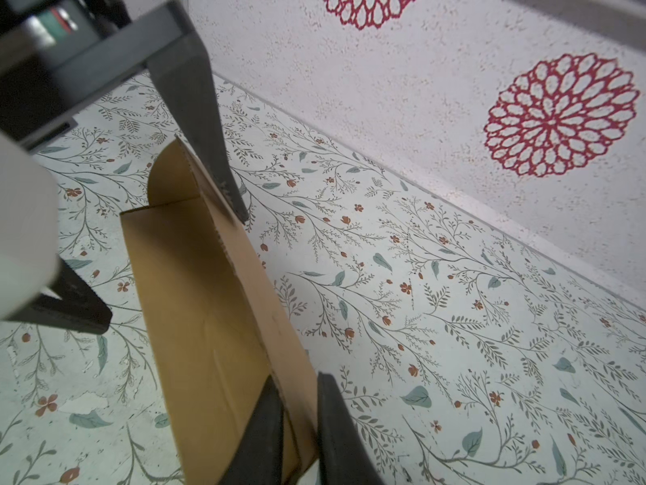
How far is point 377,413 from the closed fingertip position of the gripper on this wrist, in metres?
0.22

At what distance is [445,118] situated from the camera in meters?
0.50

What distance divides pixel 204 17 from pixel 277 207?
484 mm

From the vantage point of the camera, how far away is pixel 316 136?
0.55m

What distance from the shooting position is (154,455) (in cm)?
20.5

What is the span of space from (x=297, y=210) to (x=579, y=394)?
16.55 inches

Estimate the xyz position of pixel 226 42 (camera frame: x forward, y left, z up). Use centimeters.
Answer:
(57.9, 21.6, 41.4)

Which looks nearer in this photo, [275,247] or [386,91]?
[275,247]

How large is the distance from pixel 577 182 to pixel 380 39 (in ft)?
1.30

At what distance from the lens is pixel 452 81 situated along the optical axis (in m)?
0.47

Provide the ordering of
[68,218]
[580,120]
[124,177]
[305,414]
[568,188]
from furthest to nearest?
[568,188], [580,120], [124,177], [68,218], [305,414]

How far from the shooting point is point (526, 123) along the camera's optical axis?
0.47m

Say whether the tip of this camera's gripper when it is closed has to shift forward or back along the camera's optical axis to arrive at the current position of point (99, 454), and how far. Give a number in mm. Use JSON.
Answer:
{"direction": "forward", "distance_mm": 100}

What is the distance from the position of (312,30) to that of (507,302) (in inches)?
21.44

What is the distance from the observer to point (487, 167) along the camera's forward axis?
524mm

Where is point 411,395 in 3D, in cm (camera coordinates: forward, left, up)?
(29.9, -9.2, -15.1)

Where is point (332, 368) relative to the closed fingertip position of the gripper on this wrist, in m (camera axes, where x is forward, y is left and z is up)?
(0.193, -0.016, -0.074)

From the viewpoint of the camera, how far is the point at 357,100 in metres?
0.54

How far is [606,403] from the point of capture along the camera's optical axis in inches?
14.57

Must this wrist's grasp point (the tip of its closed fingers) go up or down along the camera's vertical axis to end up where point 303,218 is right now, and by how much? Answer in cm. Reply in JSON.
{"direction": "up", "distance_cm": 8.3}

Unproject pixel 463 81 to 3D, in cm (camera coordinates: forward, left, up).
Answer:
(46.3, -22.8, 24.8)

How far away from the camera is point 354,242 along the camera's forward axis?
1.334ft

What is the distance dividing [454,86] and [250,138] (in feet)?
1.18

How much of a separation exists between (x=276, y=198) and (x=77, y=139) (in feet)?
0.99

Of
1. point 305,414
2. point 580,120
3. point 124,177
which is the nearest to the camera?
point 305,414

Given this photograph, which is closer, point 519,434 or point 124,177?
point 519,434

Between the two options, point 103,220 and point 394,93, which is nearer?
point 103,220
